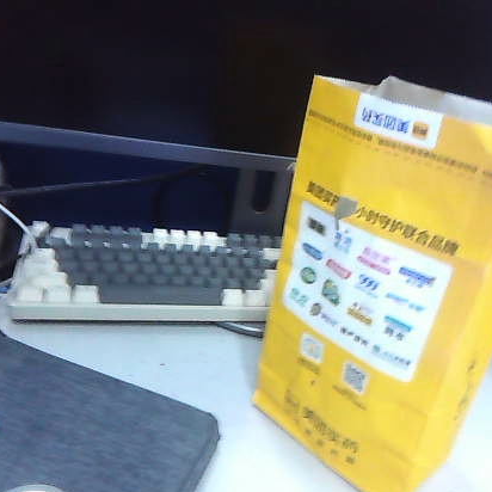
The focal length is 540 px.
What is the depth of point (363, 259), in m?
0.344
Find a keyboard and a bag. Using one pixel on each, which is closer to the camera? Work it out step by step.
Keyboard: at (155, 265), depth ≈ 57.9 cm
Bag: at (405, 300), depth ≈ 33.4 cm
Depths: 33.4 < 57.9
Closer to the camera: bag
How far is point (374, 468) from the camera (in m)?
0.399
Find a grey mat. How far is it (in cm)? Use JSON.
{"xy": [48, 442], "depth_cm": 37.2}
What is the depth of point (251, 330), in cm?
56.8
